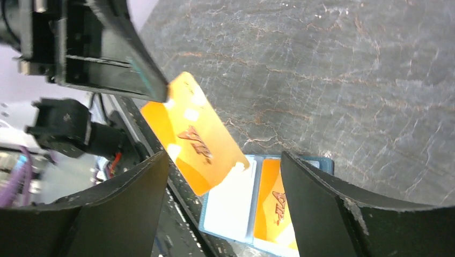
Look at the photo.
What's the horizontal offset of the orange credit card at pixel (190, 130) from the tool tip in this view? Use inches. 1in to the left
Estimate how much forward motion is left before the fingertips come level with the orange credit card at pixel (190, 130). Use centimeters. 3cm
